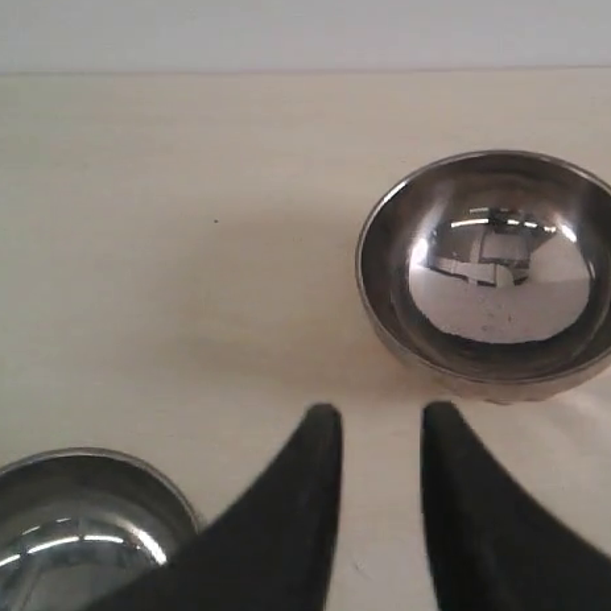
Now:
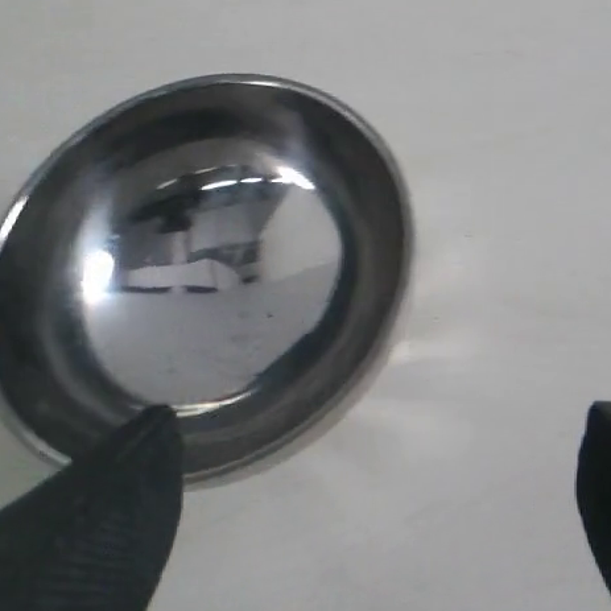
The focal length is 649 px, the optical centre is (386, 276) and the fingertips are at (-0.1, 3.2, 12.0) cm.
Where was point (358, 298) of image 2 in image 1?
[596, 323]
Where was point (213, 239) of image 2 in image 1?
[499, 252]
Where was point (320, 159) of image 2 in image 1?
[586, 222]
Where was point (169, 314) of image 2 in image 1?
[460, 292]
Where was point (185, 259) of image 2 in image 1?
[478, 260]
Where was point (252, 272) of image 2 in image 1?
[522, 277]
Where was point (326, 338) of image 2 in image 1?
[566, 339]
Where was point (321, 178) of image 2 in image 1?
[584, 238]
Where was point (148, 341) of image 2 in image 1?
[444, 304]
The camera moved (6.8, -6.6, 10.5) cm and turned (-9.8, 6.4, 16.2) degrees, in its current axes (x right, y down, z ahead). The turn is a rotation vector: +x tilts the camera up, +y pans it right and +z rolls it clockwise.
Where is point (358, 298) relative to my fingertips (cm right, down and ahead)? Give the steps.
Same point in image 1: (596, 323)
Lens distortion: small
With the camera's turn undone = (596, 323) rotated by (9.8, -6.4, -16.2) degrees = (510, 164)
Parallax in x = 510 - 358 = 152 px
Pixels from centre = 510 - 386 = 124 px
Depth = (focal length · move right - pixels from centre · move ahead) / parallax = (649 · 6.8 - 124 · 10.5) / 152 = (4413.2 - 1302) / 152 = 3111.2 / 152 = 20.5 cm
Right of the camera = (x - centre x) · depth / focal length = (358 - 386) · 20.5 / 649 = -0.9 cm
Down from the camera = (y - centre y) · depth / focal length = (298 - 276) · 20.5 / 649 = 0.7 cm
Offset = (right, down, depth) - fingertips = (-0.9, 0.7, 20.5) - (-0.1, 3.2, 12.0) = (-0.8, -2.5, 8.5) cm
Between the fingers? no
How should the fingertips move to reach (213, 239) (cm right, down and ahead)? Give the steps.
Same point in image 1: (499, 252)
Lens distortion: small
With the camera's turn undone = (499, 252) rotated by (9.8, -6.4, -16.2) degrees = (401, 120)
Parallax in x = 401 - 213 = 188 px
Pixels from centre = 401 - 386 = 15 px
Depth = (focal length · move right - pixels from centre · move ahead) / parallax = (649 · 6.8 - 15 · 10.5) / 188 = (4413.2 - 157.5) / 188 = 4255.7 / 188 = 22.6 cm
Right of the camera = (x - centre x) · depth / focal length = (213 - 386) · 22.6 / 649 = -6.0 cm
Down from the camera = (y - centre y) · depth / focal length = (239 - 276) · 22.6 / 649 = -1.3 cm
Offset = (right, down, depth) - fingertips = (-6.0, -1.3, 22.6) - (-0.1, 3.2, 12.0) = (-5.9, -4.5, 10.6) cm
Between the fingers? no
